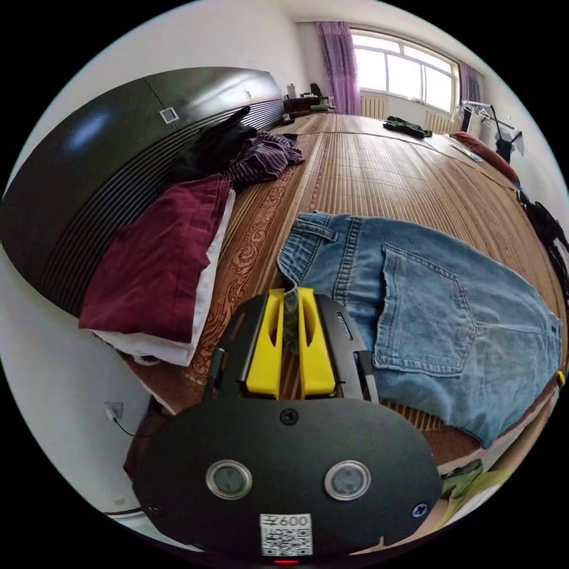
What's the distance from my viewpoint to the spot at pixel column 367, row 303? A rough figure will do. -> Close to 45 cm.
